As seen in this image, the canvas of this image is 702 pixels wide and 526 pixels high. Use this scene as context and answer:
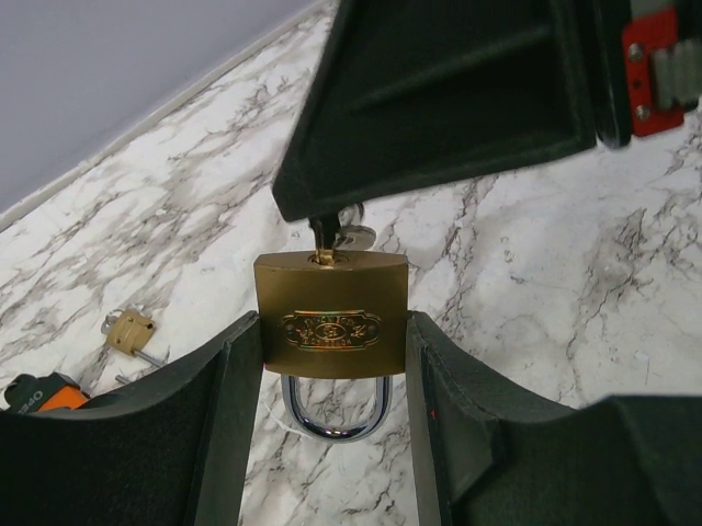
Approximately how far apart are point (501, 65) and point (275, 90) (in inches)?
18.28

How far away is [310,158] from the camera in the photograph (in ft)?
0.372

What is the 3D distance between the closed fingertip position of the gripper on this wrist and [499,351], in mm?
158

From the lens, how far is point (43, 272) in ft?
1.312

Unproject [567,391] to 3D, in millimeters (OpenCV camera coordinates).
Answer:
(123, 71, 247)

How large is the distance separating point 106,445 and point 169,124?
1.783ft

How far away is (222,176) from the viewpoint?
428mm

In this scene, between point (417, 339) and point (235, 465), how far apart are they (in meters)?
0.059

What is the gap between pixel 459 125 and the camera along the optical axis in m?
0.100

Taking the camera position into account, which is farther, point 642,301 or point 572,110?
point 642,301

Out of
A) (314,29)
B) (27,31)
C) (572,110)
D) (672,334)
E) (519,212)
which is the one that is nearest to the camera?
(572,110)

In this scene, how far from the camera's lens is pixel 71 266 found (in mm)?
396

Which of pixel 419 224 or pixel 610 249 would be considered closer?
pixel 610 249

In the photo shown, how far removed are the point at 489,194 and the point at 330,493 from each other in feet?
0.810

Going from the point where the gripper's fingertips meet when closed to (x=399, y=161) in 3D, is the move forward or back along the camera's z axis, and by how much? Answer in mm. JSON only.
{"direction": "back", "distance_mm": 42}

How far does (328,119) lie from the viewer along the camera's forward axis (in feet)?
0.354

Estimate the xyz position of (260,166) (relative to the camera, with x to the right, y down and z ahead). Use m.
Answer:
(-0.094, -0.102, 0.427)

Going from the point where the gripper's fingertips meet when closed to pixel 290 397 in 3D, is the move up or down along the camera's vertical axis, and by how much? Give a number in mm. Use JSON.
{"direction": "down", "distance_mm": 27}

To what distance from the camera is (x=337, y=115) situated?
10.7cm

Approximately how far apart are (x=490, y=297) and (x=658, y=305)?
0.331 feet

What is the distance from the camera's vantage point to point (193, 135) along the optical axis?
1.591 feet

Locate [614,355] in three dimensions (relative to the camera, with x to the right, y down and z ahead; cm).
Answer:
(15.4, 5.2, 25.3)

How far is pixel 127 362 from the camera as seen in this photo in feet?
1.049

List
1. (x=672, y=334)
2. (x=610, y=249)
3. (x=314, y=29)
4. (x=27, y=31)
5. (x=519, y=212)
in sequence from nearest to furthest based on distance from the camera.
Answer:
1. (x=672, y=334)
2. (x=610, y=249)
3. (x=519, y=212)
4. (x=27, y=31)
5. (x=314, y=29)

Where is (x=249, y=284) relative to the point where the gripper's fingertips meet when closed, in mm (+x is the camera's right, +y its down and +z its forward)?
(-76, -6, 191)

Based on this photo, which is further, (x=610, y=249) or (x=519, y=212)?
(x=519, y=212)

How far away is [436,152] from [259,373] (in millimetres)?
66
